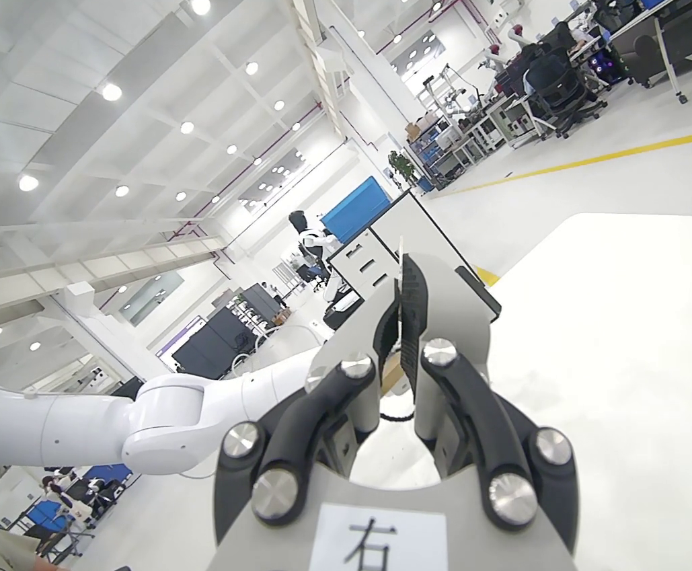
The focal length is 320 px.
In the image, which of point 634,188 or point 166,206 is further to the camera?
point 166,206

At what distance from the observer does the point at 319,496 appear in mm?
63

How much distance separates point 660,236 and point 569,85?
12.925ft

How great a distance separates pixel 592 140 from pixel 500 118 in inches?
97.97

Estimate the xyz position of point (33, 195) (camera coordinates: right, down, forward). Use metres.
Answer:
(-3.439, -0.987, 3.527)

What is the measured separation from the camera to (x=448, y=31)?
5472 mm

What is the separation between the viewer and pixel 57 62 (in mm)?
2524

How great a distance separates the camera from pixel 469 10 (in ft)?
17.375

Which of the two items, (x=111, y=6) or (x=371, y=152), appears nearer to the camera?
(x=111, y=6)

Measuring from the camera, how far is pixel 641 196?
1.486 metres

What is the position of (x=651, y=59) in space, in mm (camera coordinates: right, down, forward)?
(2499, -1859, 2135)

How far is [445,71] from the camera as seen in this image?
5526 millimetres

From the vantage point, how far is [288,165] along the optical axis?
19.736ft

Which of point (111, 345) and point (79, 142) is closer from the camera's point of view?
point (79, 142)

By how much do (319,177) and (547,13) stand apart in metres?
4.961

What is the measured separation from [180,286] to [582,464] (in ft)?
21.066

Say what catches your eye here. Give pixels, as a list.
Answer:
- thin key blade [401,244]

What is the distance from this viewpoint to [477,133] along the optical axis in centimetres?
550.3
